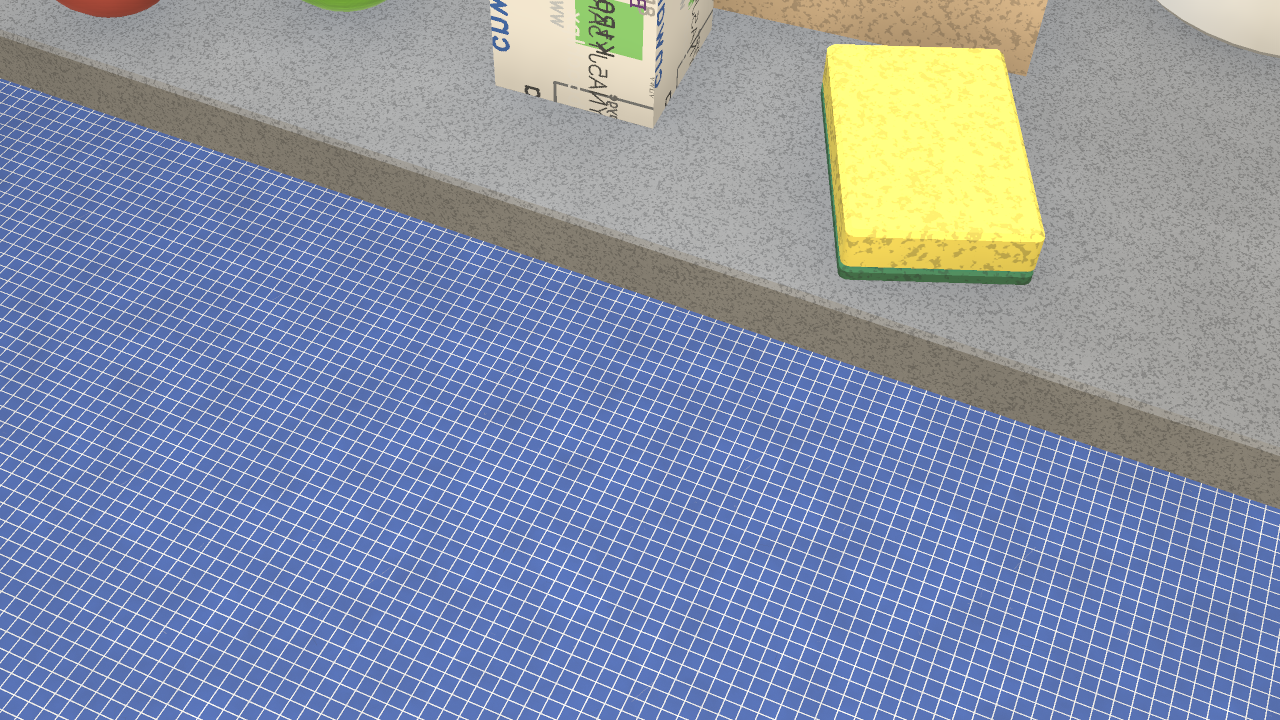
Operator: Who's farther from the camera here, the spot at x=1012, y=58 or the spot at x=887, y=210?
Robot: The spot at x=1012, y=58
Operator: Which of these two is further from the camera: the spot at x=549, y=142, the spot at x=808, y=457?
Robot: The spot at x=808, y=457
Operator: If I drew a straight line from the sponge near x=927, y=166 to the spot at x=887, y=210, how long would it be, in cm?
Robot: 3.0 cm
Operator: i need the depth for the sponge near x=927, y=166
In cm, please.
Robot: 53.3 cm
Operator: Give me the difference in range between the spot at x=806, y=359 and the spot at x=859, y=41, the first being farther. In cm, please.
Robot: 104.6 cm
Operator: Range to the spot at x=969, y=244, in cm?
Robot: 51.3 cm
